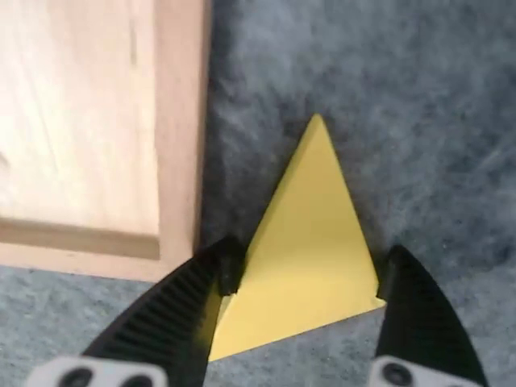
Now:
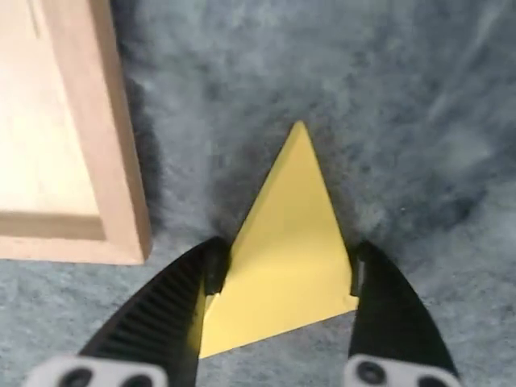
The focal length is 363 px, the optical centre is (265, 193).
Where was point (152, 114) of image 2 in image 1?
[223, 143]
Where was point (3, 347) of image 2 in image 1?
[18, 356]
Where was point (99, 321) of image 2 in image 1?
hidden
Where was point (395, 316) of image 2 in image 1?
on the gripper
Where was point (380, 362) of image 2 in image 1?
on the gripper
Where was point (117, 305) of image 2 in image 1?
hidden
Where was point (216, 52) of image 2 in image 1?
[297, 93]
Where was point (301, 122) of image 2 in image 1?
moved
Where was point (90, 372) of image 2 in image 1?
on the gripper
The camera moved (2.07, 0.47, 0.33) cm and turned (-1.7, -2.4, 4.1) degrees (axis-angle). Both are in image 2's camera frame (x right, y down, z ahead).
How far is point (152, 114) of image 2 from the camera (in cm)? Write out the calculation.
In image 1: (223, 143)
Lens distortion: small
Without the rotation = (223, 143) rotated by (1.7, 2.4, -4.1) degrees = (234, 135)
Shift in x = 234 - 152 = 82 px
Pixels from centre = 234 - 265 = -31 px
Depth = (focal length × move right - pixels from centre × move ahead) / shift = (363 × 2.07 - (-31) × 0.33) / 82 = (751.41 - (-10.23)) / 82 = 761.64 / 82 = 9.3 cm
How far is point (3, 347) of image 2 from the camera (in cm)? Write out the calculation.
In image 1: (18, 356)
Lens distortion: small
Without the rotation = (18, 356) rotated by (1.7, 2.4, -4.1) degrees = (54, 355)
Shift in x = 54 - 3 = 51 px
Pixels from centre = 54 - 265 = -211 px
Depth = (focal length × move right - pixels from centre × move ahead) / shift = (363 × 2.07 - (-211) × 0.33) / 51 = (751.41 - (-69.63)) / 51 = 821.04 / 51 = 16.1 cm
